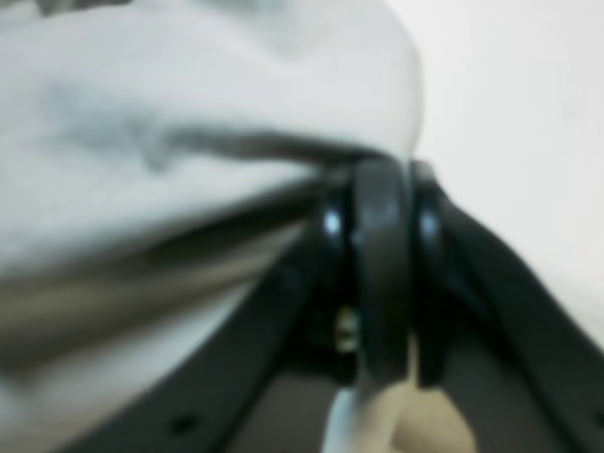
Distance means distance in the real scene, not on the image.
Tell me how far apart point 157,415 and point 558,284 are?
21.6 centimetres

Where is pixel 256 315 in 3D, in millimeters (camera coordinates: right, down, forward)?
(-6, 13, 81)

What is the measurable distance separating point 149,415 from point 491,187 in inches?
8.08

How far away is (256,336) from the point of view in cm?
7.6

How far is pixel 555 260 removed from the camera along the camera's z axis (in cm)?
23.3

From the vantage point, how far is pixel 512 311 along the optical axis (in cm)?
7.2

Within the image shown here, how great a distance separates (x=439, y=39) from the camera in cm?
24.2

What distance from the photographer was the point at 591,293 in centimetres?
23.2

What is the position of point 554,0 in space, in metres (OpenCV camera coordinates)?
(0.119, -0.107, 0.240)

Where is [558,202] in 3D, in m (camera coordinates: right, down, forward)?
(0.119, -0.011, 0.235)

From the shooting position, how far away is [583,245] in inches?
9.17

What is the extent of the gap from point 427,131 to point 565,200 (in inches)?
2.84

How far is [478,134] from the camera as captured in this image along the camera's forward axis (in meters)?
0.238

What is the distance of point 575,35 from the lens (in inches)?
9.39

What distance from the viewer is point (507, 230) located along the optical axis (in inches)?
9.26
